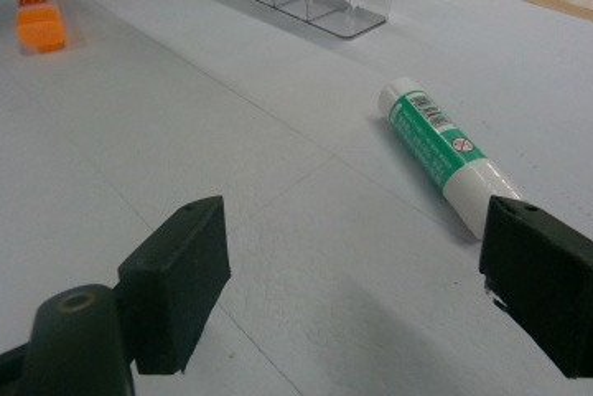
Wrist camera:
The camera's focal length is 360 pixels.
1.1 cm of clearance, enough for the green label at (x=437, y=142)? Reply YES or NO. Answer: NO.
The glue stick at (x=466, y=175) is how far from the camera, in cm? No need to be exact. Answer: 15 cm.
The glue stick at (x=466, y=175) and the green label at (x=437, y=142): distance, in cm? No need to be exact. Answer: 2 cm.
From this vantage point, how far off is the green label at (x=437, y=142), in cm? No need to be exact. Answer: 17 cm.
